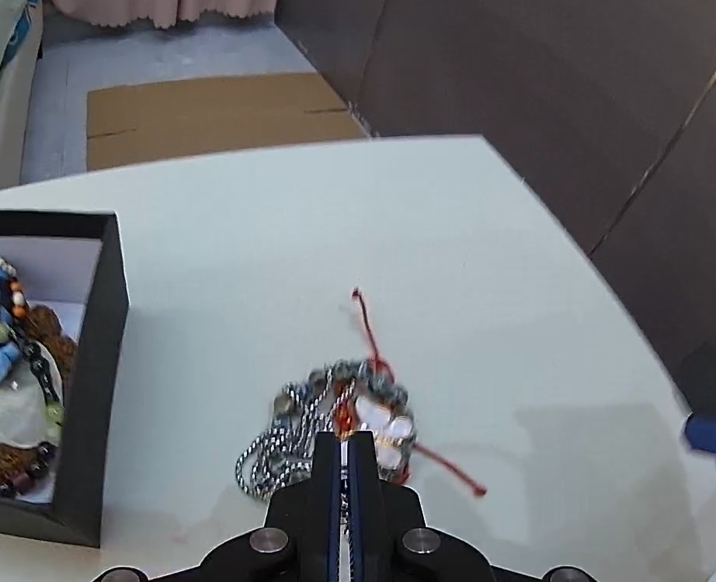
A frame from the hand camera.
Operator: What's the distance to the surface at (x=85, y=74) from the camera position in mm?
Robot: The surface at (x=85, y=74) sits about 1104 millimeters away.
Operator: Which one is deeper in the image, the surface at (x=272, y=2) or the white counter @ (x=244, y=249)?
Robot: That would be the surface at (x=272, y=2).
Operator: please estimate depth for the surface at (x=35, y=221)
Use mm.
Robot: Estimated at 157 millimeters.
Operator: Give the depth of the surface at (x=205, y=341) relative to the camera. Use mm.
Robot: It's 206 millimeters away.
